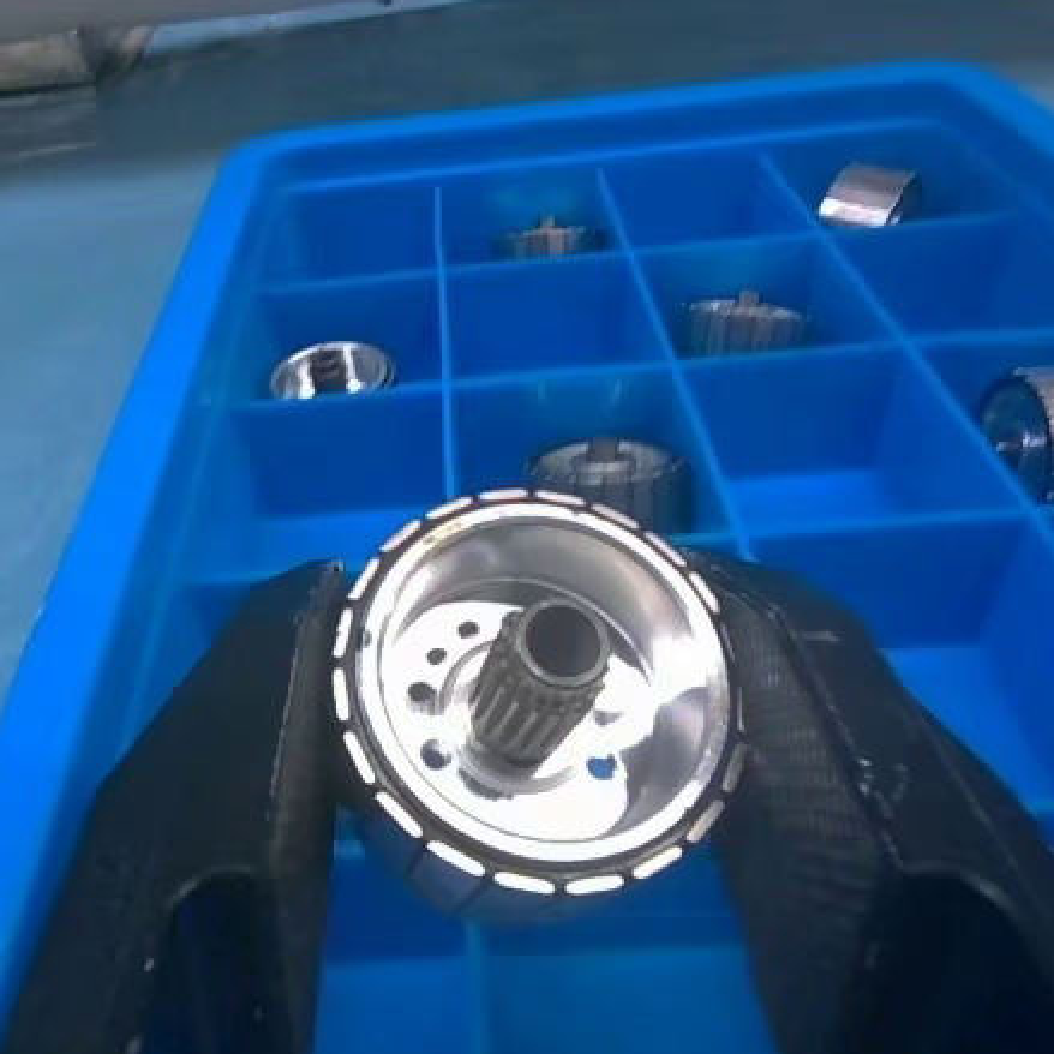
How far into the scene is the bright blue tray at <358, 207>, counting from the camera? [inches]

~12 inches

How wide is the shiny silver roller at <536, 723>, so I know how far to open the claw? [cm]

~4 centimetres

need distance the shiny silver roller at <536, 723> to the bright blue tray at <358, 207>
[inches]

~10 inches

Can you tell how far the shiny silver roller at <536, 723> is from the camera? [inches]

~3 inches

